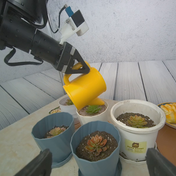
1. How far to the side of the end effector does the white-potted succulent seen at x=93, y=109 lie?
Left: 3.0 centimetres
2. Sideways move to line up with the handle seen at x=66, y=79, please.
Left: 10.1 centimetres
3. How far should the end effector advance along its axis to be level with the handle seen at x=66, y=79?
About 21.6 centimetres
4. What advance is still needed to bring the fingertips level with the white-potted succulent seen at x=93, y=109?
About 26.9 centimetres
